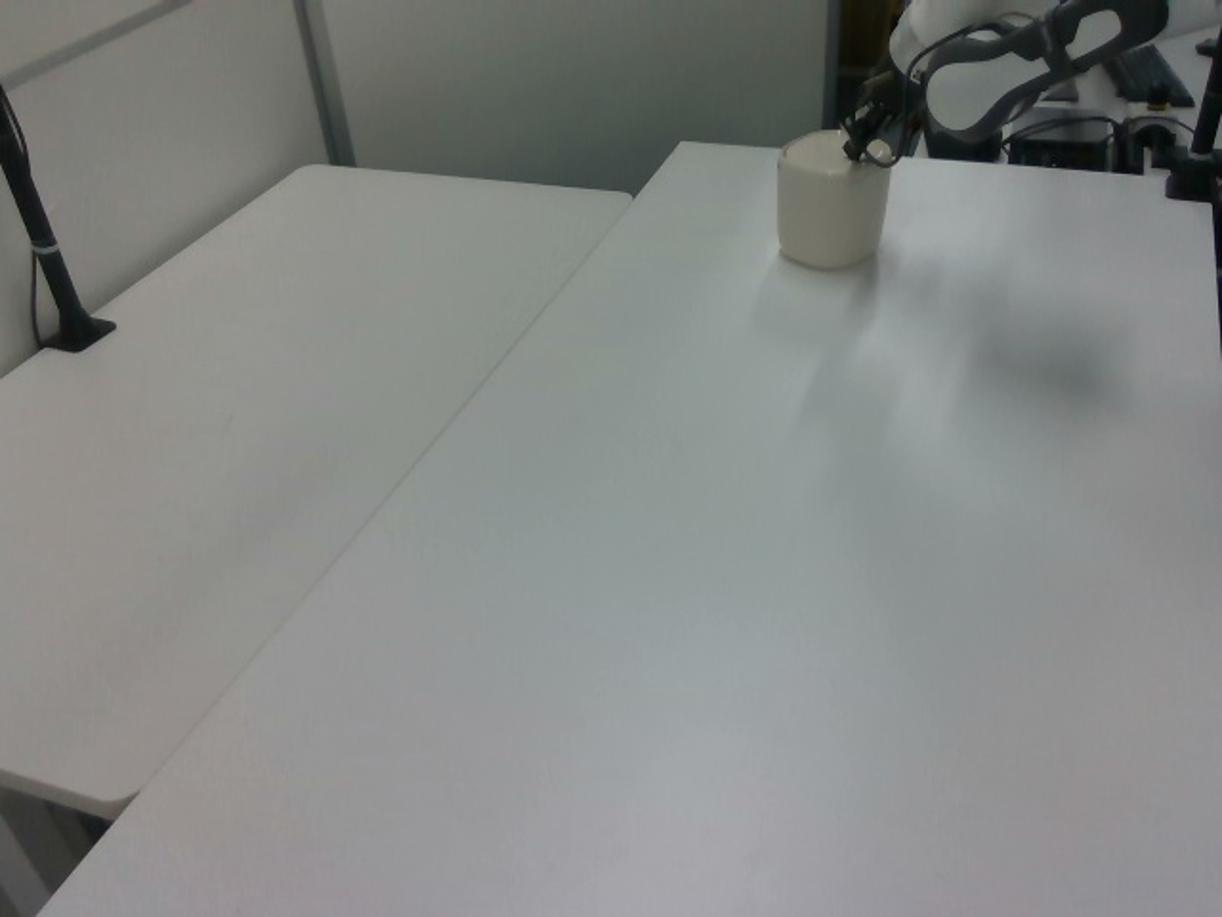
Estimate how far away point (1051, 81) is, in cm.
108.7
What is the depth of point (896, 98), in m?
1.331
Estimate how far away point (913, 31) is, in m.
1.258
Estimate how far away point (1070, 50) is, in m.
1.059
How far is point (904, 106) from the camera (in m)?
1.338
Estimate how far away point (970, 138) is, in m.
1.183
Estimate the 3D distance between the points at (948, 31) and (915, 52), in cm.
4.7
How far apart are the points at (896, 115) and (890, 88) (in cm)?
7.4
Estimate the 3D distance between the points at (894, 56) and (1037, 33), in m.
0.241
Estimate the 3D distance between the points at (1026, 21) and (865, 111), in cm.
23.5
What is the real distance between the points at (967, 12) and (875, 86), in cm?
16.6
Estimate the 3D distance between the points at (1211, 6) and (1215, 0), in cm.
0.6
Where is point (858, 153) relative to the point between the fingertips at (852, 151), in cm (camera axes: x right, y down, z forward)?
0.4, 0.7, -1.6
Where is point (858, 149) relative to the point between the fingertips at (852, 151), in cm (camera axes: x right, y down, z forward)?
0.3, 0.3, -2.1
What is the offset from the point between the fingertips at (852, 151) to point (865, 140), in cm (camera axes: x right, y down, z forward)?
0.6, -0.1, -5.1
